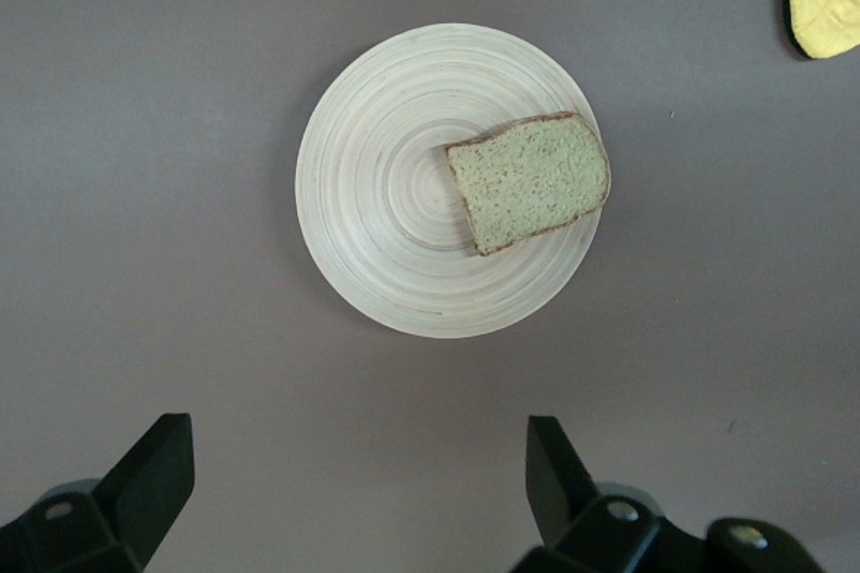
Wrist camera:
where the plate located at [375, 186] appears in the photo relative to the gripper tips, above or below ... Above.
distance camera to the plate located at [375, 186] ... 0.57 meters.
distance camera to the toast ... 0.56 meters.
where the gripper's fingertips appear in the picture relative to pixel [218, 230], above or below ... Below.
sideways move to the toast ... Right: 0.14 meters.
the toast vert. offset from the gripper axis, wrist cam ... Up: 0.08 meters.
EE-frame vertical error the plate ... Up: 0.07 meters.
